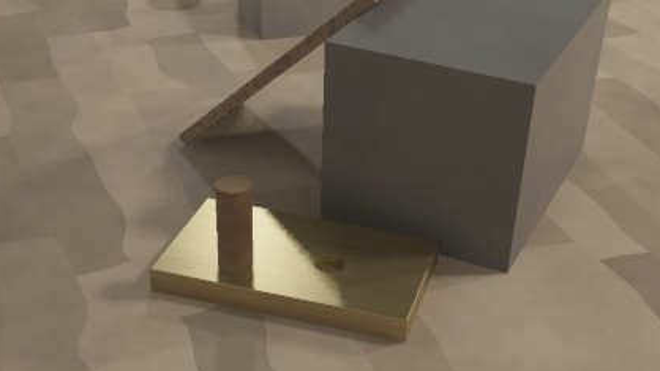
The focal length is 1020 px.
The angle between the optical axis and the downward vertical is 61°.
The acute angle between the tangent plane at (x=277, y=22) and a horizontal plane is 90°.
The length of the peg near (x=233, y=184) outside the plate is 1.5 in.
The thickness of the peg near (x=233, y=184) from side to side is 0.6 in.
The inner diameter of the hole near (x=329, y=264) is 0.5 in.
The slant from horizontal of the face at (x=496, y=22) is 0°.
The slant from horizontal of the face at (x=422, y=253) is 1°.
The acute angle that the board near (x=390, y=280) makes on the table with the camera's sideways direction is 17°.
